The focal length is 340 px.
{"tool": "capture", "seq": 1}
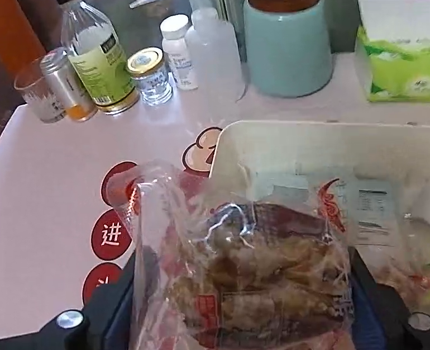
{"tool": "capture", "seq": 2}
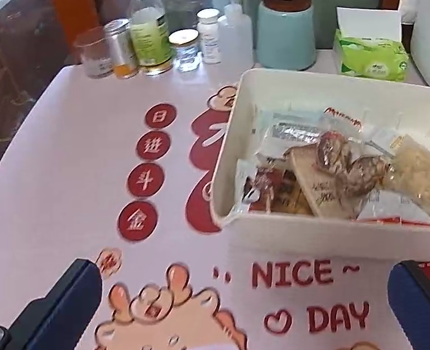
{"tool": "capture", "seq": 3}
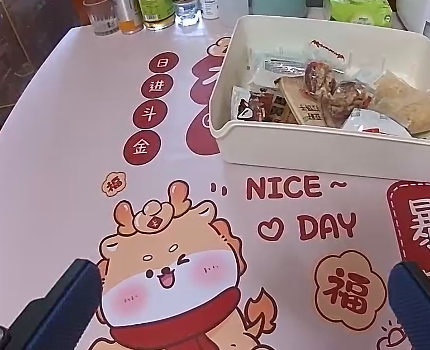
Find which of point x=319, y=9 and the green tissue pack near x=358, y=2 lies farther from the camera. point x=319, y=9
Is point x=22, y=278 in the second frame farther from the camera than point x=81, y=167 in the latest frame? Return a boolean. False
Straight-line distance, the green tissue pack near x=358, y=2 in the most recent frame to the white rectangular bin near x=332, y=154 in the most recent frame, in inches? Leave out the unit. 14.9
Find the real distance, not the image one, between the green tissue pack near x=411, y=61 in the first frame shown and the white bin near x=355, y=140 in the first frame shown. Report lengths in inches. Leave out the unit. 6.2
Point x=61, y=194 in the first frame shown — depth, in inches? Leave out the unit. 16.6
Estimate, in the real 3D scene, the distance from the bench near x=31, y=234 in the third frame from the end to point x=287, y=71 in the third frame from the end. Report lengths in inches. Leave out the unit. 15.0
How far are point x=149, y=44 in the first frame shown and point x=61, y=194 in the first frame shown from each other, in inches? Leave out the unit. 9.9
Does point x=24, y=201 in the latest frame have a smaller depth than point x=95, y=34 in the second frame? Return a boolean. True
